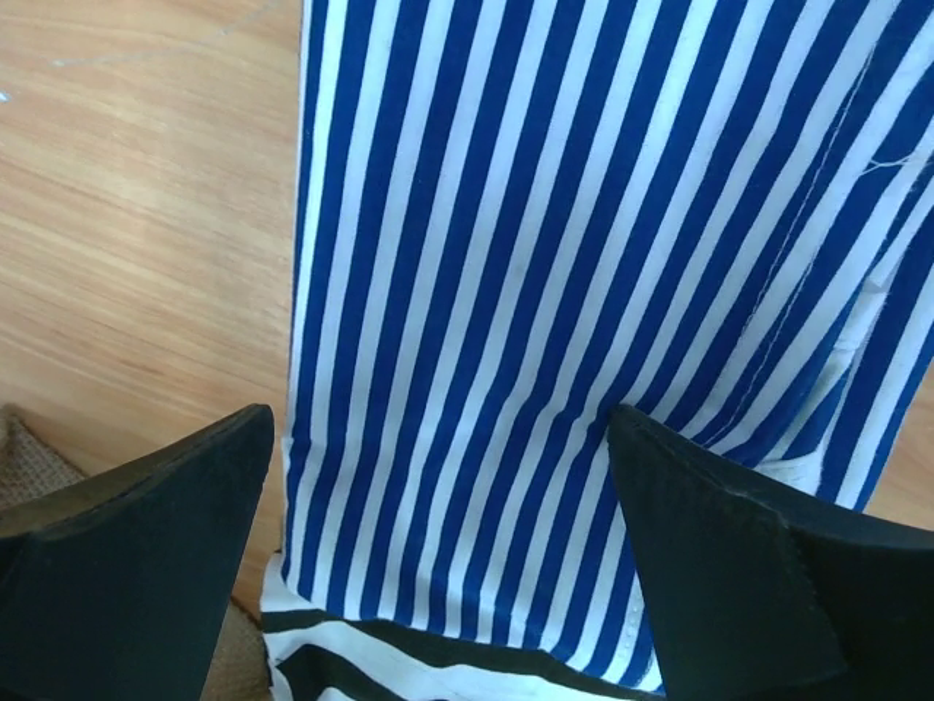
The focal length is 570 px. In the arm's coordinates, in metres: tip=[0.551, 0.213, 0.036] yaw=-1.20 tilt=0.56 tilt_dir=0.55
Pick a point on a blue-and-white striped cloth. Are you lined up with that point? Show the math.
Blue-and-white striped cloth: at (575, 208)
Where the gripper would land: (438, 421)
Gap right in the picture ≈ 0.032 m
Gap up in the picture ≈ 0.055 m
Picture right, in the arm's axes = (cos(yaw), sin(yaw)) = (cos(-1.20), sin(-1.20)) = (0.362, -0.932)
Picture up, in the arm's axes = (-sin(yaw), cos(yaw)) = (0.932, 0.362)
Move = gap right × picture right + gap up × picture up = 0.032 × (0.362, -0.932) + 0.055 × (0.932, 0.362) = (0.063, -0.010) m
Target = tip + move = (0.551, 0.213) + (0.063, -0.010) = (0.614, 0.203) m
Distance to move = √(0.063² + (-0.010)²) = 0.064 m
Lined up (within 0.02 m)? 0.064 ≥ 0.02, so no
